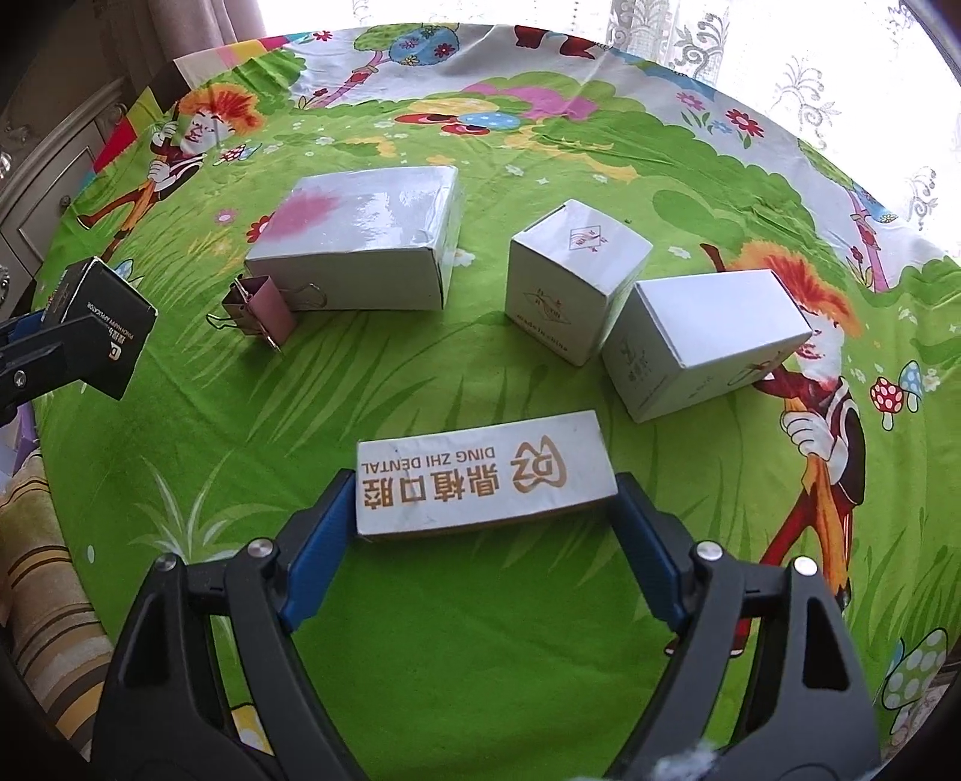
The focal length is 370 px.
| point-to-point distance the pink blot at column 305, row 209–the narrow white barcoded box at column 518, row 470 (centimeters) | 14.3 |
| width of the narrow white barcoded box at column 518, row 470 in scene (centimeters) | 2.9 |
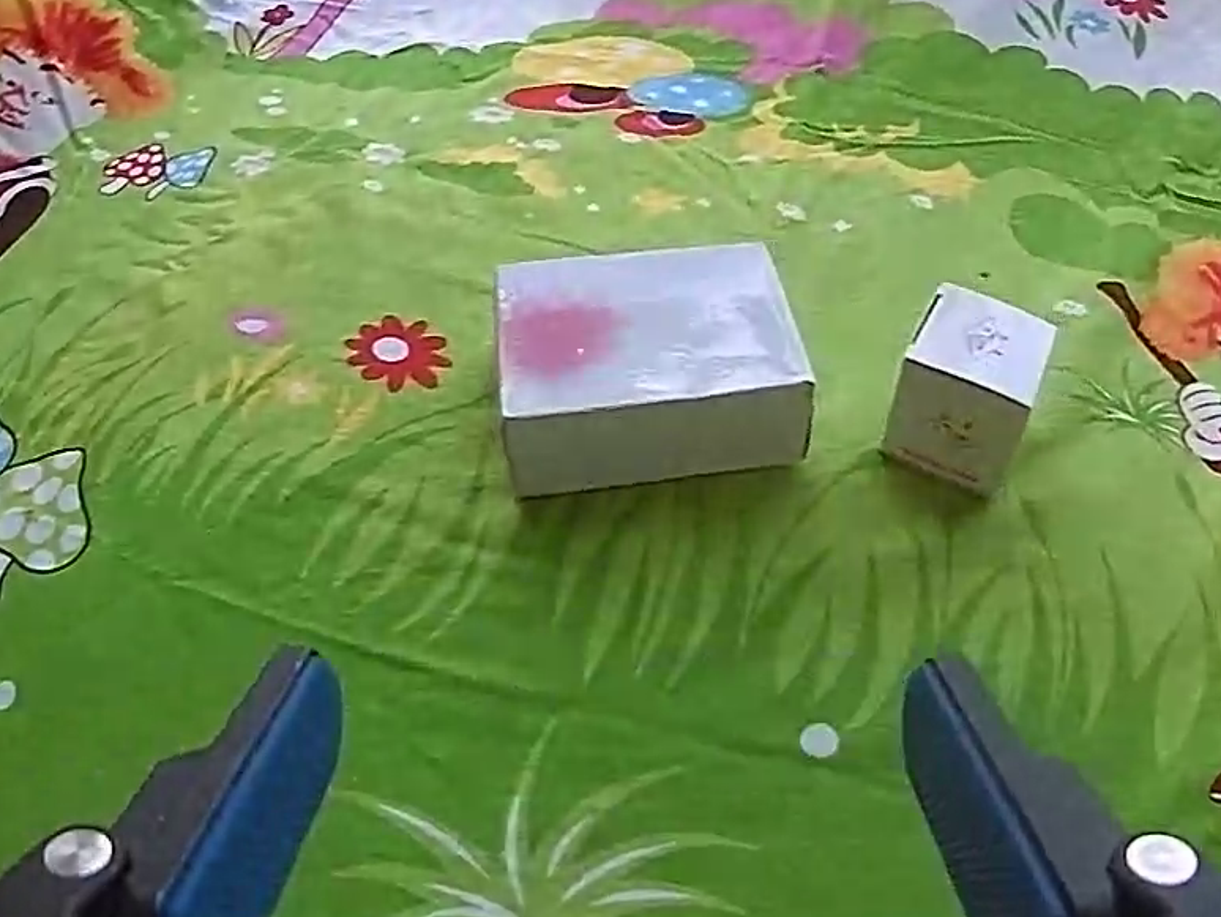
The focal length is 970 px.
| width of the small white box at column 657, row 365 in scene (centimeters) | 8.6 |
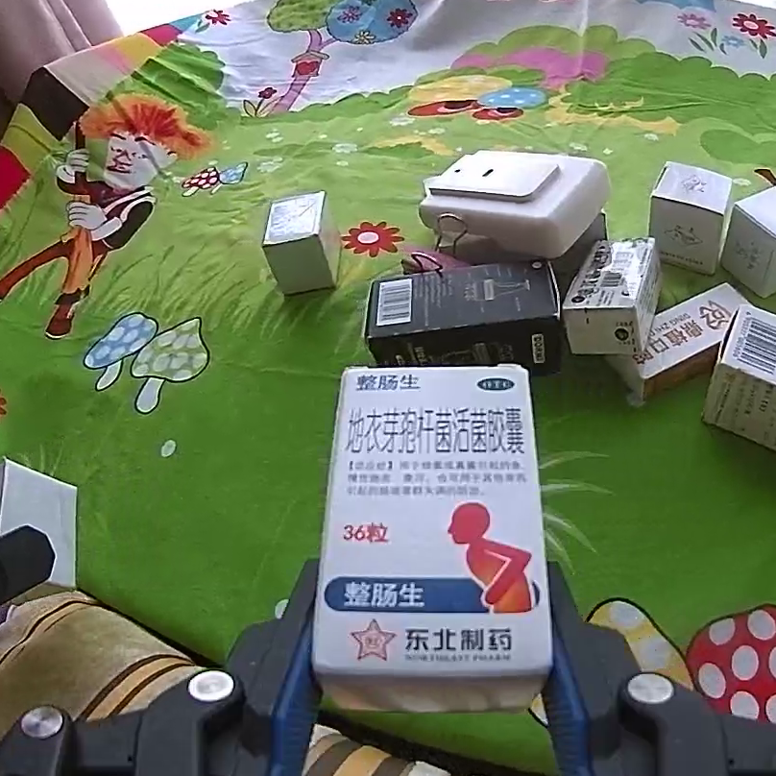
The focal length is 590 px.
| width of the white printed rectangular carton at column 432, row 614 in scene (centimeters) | 3.9 |
